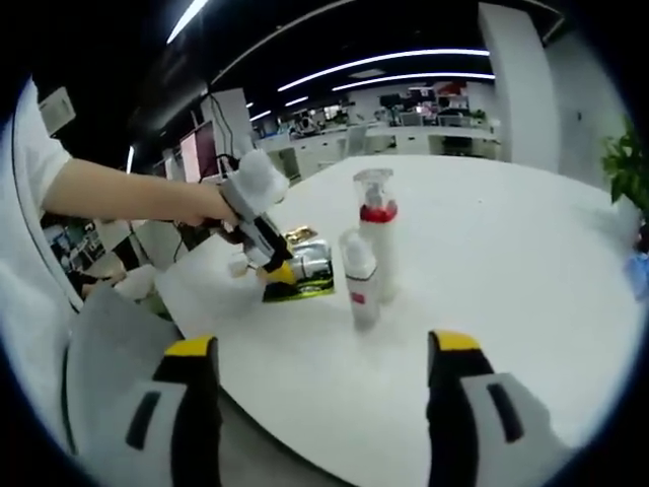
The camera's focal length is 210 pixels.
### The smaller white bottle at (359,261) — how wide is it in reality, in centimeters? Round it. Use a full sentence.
In reality, the smaller white bottle at (359,261) is 3cm wide.

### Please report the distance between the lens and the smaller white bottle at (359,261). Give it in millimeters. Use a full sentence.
In this image, the depth of the smaller white bottle at (359,261) is roughly 199mm.

